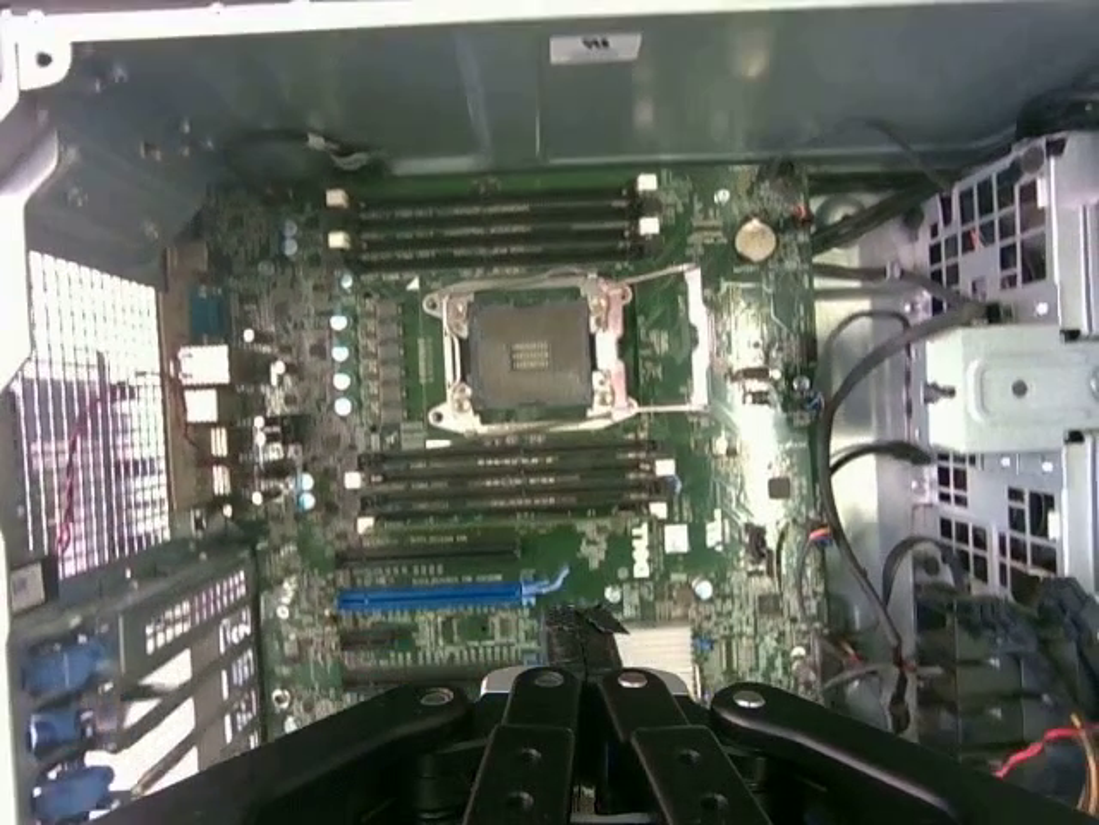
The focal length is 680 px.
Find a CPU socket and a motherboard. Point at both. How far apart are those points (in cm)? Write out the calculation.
CPU socket: pixel (533, 361), depth ≈ 33.3 cm
Motherboard: pixel (533, 396), depth ≈ 33.3 cm
Gap in the image plane ≈ 1.7 cm
Depth gap = 33.3 - 33.3 = 0.0 cm
Distance = sqrt(gap in the image plane^2 + depth gap^2) = sqrt(1.7^2 + 0.0^2) = 1.7 cm
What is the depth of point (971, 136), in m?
0.32
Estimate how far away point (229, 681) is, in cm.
30.9
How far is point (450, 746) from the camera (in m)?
0.10
